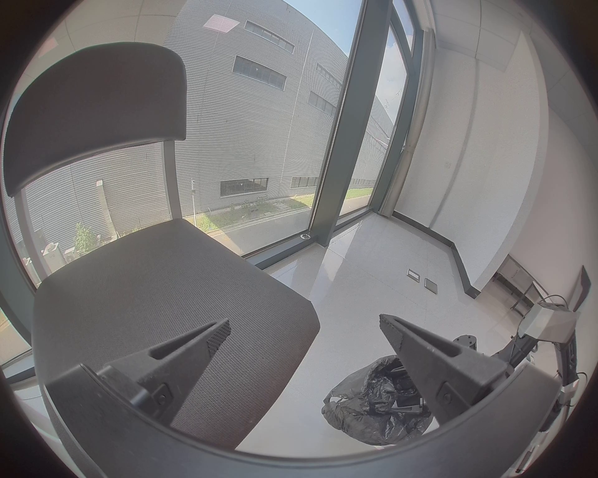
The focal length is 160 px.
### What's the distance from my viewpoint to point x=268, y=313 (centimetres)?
18 centimetres

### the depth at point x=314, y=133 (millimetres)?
770 millimetres

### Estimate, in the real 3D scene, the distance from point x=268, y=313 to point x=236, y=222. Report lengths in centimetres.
60 centimetres

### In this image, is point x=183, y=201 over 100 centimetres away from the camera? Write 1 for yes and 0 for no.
0

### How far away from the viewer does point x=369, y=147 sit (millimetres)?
1354 millimetres

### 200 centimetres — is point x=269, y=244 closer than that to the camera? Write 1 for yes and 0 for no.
1

